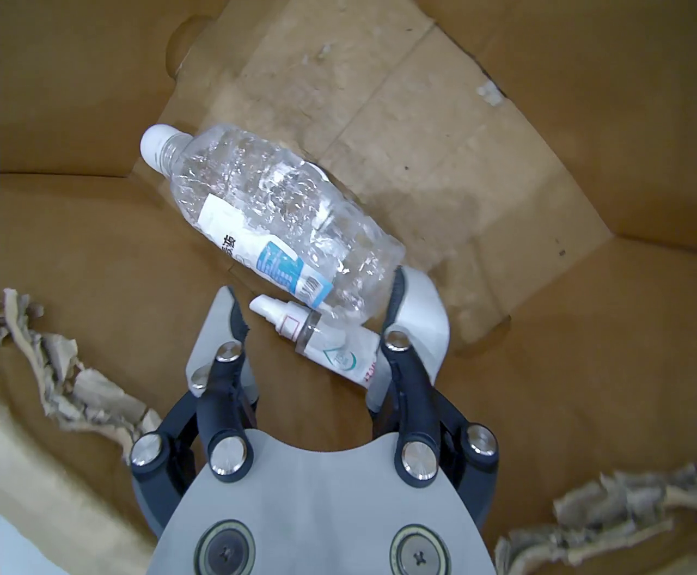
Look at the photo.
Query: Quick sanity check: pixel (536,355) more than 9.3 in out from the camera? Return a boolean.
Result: False
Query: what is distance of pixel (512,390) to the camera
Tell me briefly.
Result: Pixel (512,390) lies at roughly 5.5 in from the camera.
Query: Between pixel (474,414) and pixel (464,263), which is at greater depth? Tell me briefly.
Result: Depth comparison of pixel (474,414) and pixel (464,263): the farther is pixel (464,263).
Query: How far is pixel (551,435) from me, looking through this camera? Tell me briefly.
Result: Seen from the camera, pixel (551,435) lies at a depth of 4.2 in.
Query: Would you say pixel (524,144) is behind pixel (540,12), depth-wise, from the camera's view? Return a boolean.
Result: True
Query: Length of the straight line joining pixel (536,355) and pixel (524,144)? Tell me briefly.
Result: The distance of pixel (536,355) from pixel (524,144) is about 5.2 in.
